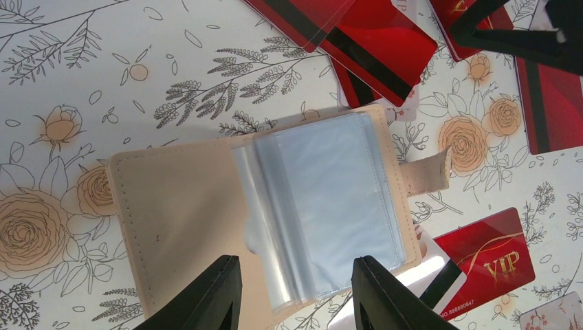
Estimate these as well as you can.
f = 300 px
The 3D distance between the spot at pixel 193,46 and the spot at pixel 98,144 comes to 73 mm.
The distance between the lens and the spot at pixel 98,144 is 155 mm.
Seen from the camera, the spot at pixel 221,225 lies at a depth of 158 mm.
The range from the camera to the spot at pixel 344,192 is 172 mm.
